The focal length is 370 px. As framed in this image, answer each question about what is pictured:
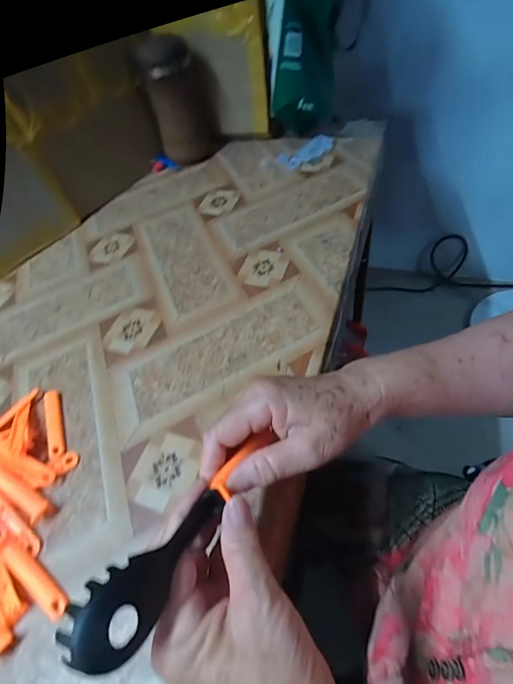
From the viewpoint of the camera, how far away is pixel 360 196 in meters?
0.543

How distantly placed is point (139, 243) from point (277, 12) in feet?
1.336

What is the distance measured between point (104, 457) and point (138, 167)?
0.525 meters

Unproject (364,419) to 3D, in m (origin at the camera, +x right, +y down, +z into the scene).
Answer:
(0.074, 0.053, 0.252)

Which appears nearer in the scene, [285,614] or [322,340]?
[285,614]

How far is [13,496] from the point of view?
310mm

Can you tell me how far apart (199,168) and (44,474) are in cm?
54.6

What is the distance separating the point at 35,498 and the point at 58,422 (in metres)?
0.073

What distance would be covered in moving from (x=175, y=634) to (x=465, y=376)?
0.255 m

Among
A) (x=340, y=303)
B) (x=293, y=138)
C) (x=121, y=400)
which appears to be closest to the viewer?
(x=121, y=400)

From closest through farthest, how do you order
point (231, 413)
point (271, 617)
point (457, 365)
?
point (271, 617) < point (231, 413) < point (457, 365)

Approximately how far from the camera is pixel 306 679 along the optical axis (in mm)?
172

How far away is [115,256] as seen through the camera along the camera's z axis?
52.5 cm

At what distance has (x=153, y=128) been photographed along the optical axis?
65.6 cm

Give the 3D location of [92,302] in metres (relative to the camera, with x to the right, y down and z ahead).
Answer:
(-0.211, -0.051, 0.477)

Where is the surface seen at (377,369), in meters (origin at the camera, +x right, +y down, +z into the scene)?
(0.089, 0.020, 0.274)

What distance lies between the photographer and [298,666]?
0.566 ft

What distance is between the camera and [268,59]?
2.013ft

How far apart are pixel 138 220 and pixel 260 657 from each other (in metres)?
0.568

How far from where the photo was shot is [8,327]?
1.506ft

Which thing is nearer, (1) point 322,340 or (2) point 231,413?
(2) point 231,413

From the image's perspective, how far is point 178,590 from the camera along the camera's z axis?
0.195 meters

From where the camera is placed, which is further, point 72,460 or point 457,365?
point 72,460
